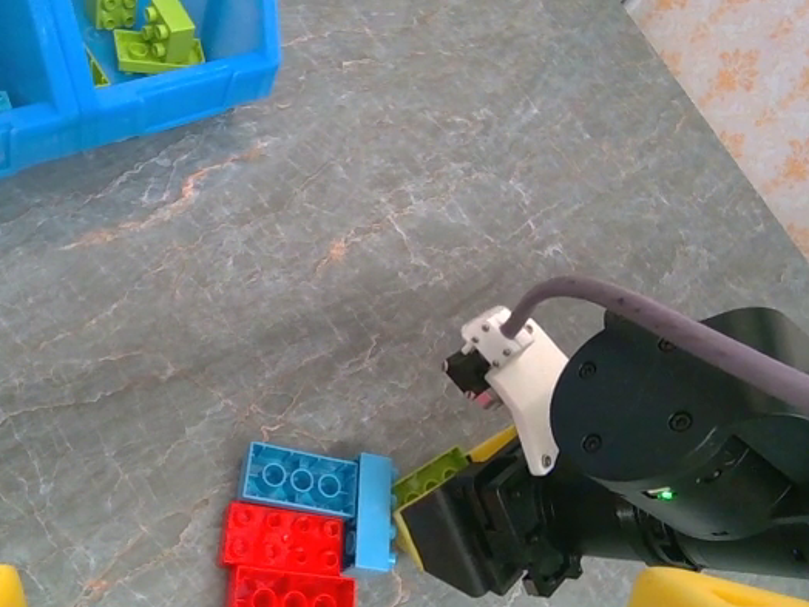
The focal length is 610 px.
From the image, the width of the blue brick at x=291, y=479 is estimated at 1.3 inches.
The distance between the lens and the long bright-blue plastic tray at x=27, y=39 is 12.8 inches.
